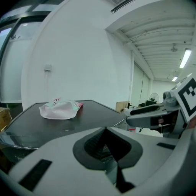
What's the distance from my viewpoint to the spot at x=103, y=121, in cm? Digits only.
24.0
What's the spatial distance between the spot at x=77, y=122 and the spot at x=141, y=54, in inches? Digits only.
117.0
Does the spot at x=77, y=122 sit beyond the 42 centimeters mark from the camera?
No.
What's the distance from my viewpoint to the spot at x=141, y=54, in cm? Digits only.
164.4
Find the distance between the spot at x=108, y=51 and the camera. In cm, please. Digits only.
98.6
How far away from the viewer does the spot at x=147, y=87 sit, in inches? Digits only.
129.1
